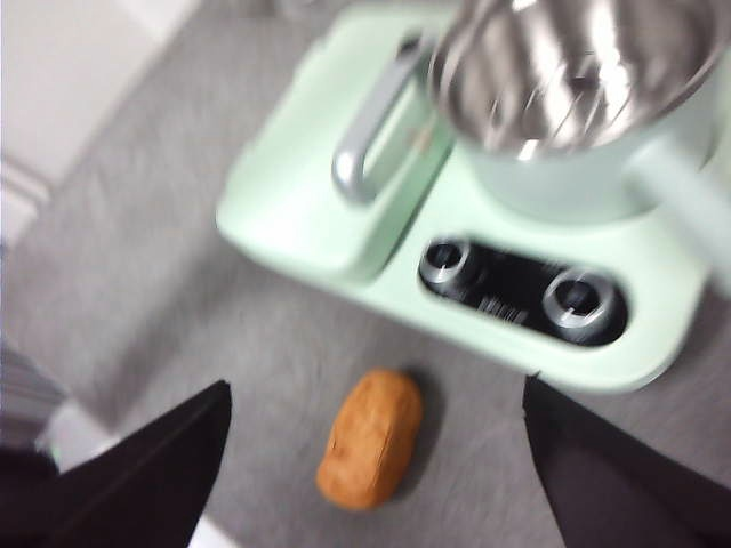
object width the potato:
56 mm
the potato size along longest axis:
91 mm
estimated depth of the potato:
328 mm
